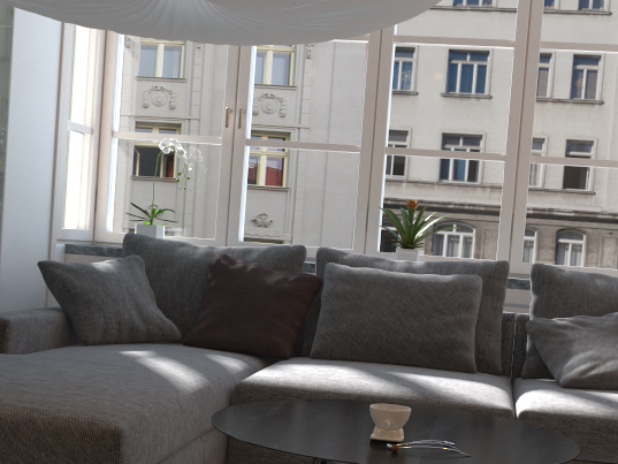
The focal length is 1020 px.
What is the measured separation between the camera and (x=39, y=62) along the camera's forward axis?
4.50 meters

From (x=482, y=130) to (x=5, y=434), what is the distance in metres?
58.4

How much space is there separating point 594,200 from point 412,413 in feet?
185

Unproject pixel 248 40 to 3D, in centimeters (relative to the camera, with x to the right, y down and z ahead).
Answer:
(-17, -54, 293)

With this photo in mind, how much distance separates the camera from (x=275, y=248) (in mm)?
4419

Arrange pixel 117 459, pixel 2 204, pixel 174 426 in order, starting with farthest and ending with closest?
pixel 2 204 > pixel 174 426 > pixel 117 459

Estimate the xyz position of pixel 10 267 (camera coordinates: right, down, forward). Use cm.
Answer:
(-126, 15, 433)

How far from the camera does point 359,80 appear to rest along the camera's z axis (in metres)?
61.3

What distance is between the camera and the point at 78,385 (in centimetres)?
289

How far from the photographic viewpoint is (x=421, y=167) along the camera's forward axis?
60.8 meters

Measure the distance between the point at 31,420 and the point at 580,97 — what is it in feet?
189

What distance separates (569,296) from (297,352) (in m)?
1.17

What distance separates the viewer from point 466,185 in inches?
2350

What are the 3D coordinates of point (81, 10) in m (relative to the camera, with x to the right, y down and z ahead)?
(-0.59, -0.57, 2.71)

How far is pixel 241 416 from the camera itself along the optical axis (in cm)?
236

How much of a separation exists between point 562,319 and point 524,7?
1.62 meters

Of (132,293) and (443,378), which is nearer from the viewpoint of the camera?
(443,378)

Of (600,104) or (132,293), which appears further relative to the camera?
(600,104)

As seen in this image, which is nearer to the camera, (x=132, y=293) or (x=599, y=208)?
(x=132, y=293)

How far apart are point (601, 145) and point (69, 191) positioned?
3177cm

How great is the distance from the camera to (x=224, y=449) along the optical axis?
136 inches

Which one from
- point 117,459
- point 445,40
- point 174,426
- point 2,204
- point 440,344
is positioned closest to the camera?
point 117,459

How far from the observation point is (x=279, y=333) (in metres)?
4.06
